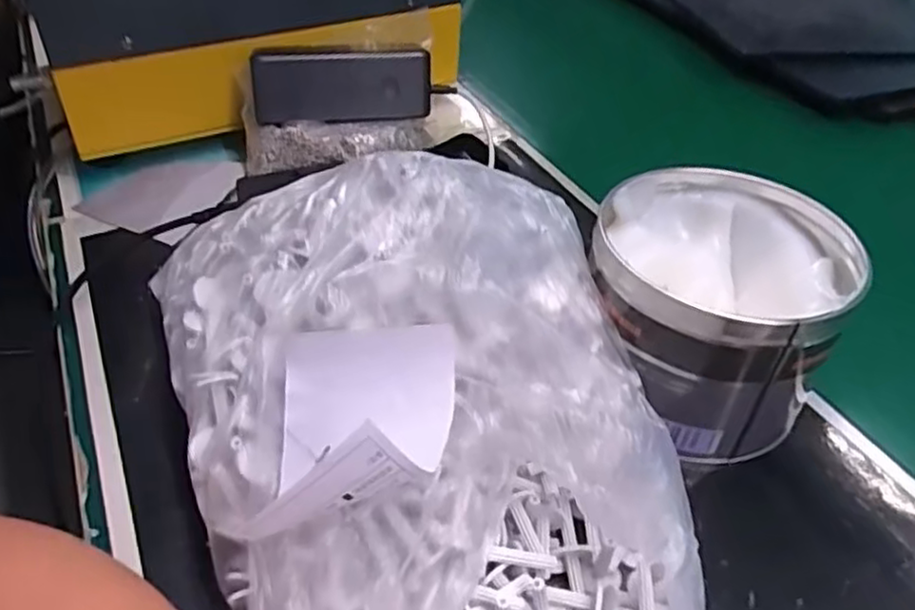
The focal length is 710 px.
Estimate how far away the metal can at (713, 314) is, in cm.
38.3
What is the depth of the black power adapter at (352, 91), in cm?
51.7
